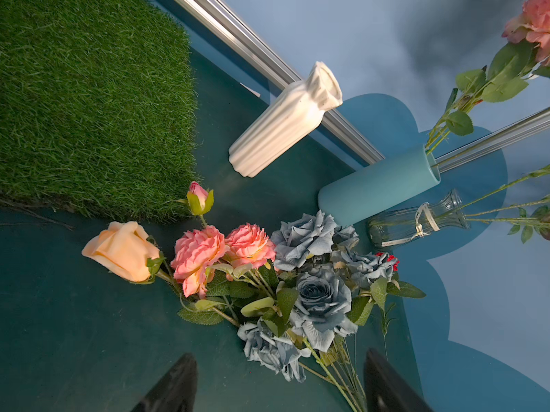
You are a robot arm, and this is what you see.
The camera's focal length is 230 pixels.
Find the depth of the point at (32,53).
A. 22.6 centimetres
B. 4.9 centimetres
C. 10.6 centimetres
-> A
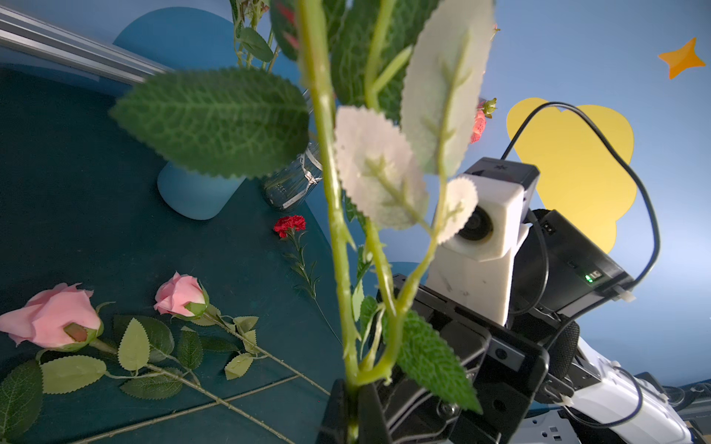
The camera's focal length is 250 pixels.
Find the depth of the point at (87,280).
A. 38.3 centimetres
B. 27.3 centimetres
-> B
